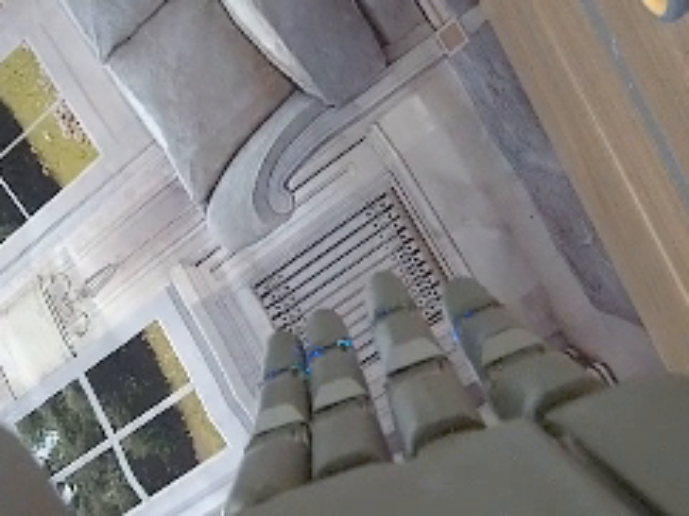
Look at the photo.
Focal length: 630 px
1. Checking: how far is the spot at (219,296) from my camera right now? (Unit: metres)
0.730 m
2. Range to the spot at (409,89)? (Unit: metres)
0.705 m
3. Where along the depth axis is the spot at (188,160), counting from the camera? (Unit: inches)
29.0 in
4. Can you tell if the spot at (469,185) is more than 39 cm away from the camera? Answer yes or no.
yes
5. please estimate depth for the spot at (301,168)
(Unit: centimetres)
71.7 cm
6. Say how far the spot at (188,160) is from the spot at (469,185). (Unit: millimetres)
319 mm
